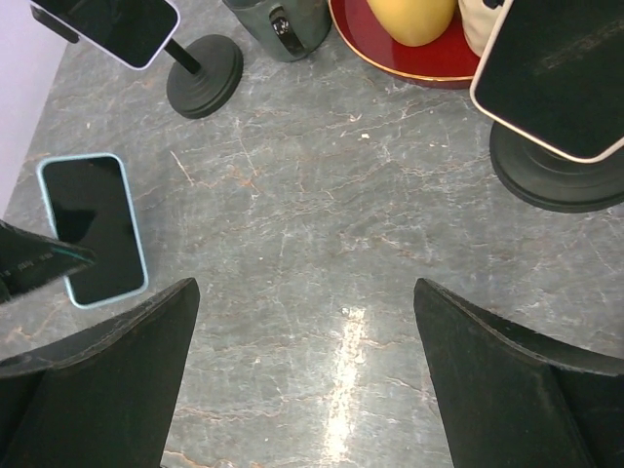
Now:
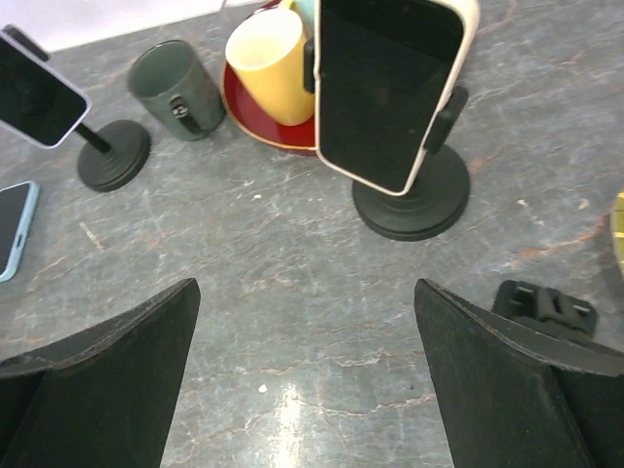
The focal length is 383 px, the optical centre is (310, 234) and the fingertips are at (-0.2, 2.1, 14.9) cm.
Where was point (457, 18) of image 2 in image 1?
out of view
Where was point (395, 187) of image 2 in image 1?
[583, 152]
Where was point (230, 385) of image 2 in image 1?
[323, 349]
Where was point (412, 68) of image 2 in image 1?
out of view
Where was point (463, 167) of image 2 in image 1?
out of view
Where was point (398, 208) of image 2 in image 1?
[555, 168]
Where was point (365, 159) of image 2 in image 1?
[546, 111]
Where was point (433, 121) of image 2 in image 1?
out of view
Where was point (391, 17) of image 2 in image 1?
out of view
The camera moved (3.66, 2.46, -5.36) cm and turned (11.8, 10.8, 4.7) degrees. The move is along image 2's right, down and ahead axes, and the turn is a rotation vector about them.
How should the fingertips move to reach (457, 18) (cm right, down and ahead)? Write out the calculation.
Same point in image 1: out of view, so can't triangulate
Depth by eye ≈ 15.3 cm
Right of the camera ≈ 6.0 cm
Down from the camera ≈ -8.8 cm
Offset = (right, down, depth) - fingertips = (6.0, -8.8, 15.3) - (-0.2, 2.1, 14.9) = (6.2, -10.9, 0.4) cm
If I closed now, would that point be between the fingertips? no
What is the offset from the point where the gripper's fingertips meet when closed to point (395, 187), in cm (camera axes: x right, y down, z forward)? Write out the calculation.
Same point in image 1: (583, 152)
Lens distortion: small
Without the rotation = (583, 152) rotated by (-11.8, -10.8, -4.7) degrees = (477, 220)
Disparity in x = 477 - 395 = 82 px
Pixels from centre = 477 - 310 = 167 px
Depth = (focal length × move right - pixels from centre × move ahead) / disparity = (383 × 3.66 - 167 × (-5.36)) / 82 = (1401.78 - (-895.12)) / 82 = 2296.9 / 82 = 28.0 cm
Right of the camera = (x - centre x) × depth / focal length = (395 - 310) × 28.0 / 383 = 6.2 cm
Down from the camera = (y - centre y) × depth / focal length = (187 - 234) × 28.0 / 383 = -3.4 cm
Offset = (right, down, depth) - fingertips = (6.2, -3.4, 28.0) - (-0.2, 2.1, 14.9) = (6.4, -5.5, 13.1) cm
If I closed now, would that point be between the fingertips? no
